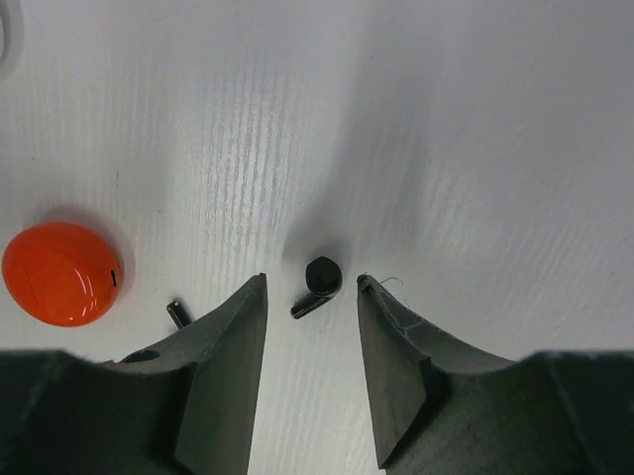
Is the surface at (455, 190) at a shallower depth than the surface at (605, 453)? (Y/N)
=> N.
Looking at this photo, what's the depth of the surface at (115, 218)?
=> Approximately 17.0 centimetres.
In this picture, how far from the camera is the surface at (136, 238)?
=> Approximately 17.2 centimetres.
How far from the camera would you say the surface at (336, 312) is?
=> Approximately 17.2 centimetres.
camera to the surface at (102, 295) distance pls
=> Approximately 16.7 centimetres.
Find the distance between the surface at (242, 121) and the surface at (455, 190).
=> Approximately 8.5 centimetres.
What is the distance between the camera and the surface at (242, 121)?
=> Approximately 14.7 centimetres.
